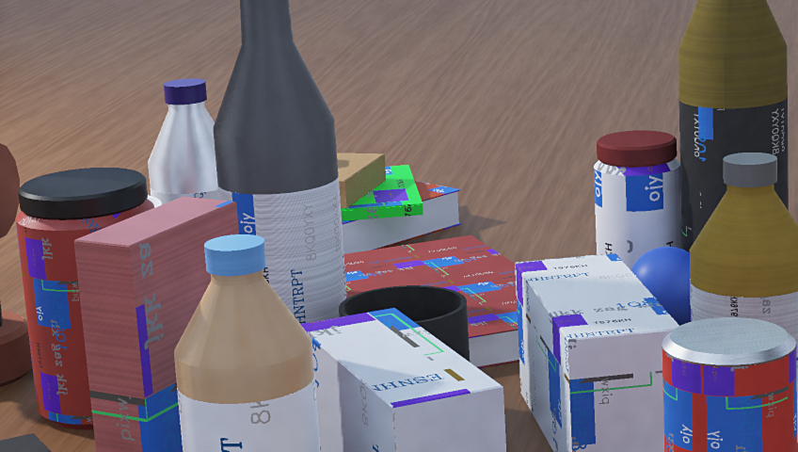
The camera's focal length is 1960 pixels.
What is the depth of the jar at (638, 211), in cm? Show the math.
Actual size ~ 9.3 cm
Edge pixels: (635, 131), (640, 256)
Size in pixels = sqrt((640 - 635)**2 + (256 - 131)**2) = 125 px
Distance = focal length * actual size / size in pixels = 1960 * 9.3 / 125 = 145.8 cm
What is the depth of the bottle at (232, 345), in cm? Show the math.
Actual size ~ 6.8 cm
Edge pixels: (174, 350), (310, 340)
Size in pixels = sqrt((310 - 174)**2 + (350 - 340)**2) = 136 px
Distance = focal length * actual size / size in pixels = 1960 * 6.8 / 136 = 98.0 cm
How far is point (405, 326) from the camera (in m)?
1.10
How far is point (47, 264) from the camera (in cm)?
121.5
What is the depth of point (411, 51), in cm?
251.3
